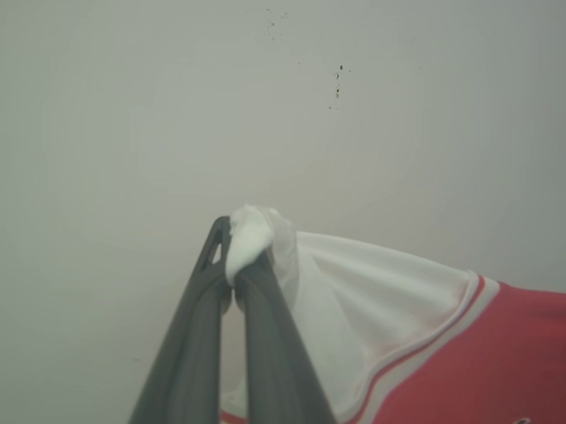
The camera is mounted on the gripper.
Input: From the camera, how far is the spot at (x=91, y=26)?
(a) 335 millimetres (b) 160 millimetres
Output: a
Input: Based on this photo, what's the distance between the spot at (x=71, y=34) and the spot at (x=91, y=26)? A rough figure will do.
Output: 28 millimetres
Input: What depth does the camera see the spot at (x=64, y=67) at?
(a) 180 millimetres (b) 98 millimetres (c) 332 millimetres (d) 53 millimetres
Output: c
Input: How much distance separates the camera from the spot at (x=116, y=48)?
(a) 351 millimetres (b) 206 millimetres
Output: a
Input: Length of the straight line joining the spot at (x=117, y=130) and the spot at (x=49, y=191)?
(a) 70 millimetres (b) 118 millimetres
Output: b
